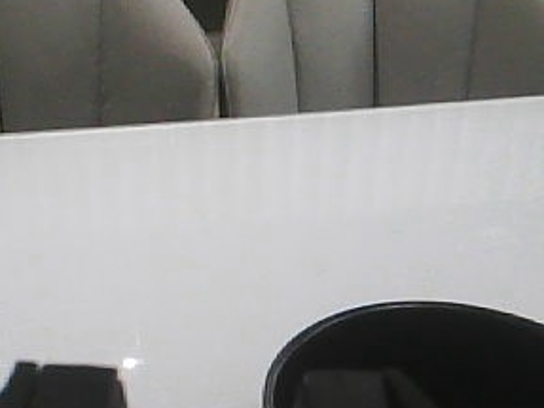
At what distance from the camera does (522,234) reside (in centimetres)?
73.4

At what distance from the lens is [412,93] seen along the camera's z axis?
126.2cm

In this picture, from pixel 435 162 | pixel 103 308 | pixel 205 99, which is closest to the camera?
pixel 103 308

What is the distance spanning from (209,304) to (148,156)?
0.25m

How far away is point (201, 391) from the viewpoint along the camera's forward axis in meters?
0.53

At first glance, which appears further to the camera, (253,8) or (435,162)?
(253,8)

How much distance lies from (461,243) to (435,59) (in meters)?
0.58

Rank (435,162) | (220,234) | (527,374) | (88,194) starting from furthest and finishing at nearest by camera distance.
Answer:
(435,162) → (88,194) → (220,234) → (527,374)

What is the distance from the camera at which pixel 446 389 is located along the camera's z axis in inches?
18.83

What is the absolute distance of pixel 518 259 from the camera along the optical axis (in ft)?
2.30

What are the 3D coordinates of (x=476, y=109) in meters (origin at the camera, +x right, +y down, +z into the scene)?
(0.211, -0.098, 0.980)

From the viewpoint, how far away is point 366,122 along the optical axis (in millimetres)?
932

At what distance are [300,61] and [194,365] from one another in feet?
2.32

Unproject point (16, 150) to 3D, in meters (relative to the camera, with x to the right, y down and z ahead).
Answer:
(-0.232, -0.048, 0.832)

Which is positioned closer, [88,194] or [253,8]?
[88,194]

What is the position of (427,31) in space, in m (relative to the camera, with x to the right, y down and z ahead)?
(0.203, -0.226, 1.241)

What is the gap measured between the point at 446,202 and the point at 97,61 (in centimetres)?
51.6

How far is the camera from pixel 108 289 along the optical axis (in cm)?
63.3

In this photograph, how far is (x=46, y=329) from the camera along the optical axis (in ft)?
1.92

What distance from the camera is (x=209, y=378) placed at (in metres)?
0.55

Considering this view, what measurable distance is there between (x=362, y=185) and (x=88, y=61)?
0.46 metres

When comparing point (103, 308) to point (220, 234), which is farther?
point (220, 234)

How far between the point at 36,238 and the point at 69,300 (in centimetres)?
9.3
